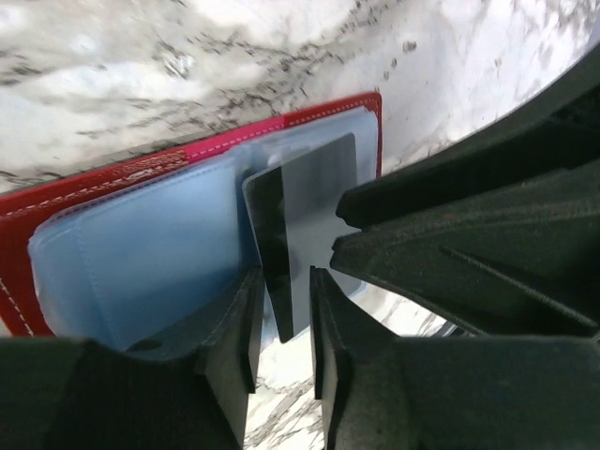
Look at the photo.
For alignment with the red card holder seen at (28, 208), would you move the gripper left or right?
From what I can see, left.
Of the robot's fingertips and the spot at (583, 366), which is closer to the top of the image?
The robot's fingertips are closer to the top edge than the spot at (583, 366).
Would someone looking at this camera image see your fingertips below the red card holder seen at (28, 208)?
Yes.
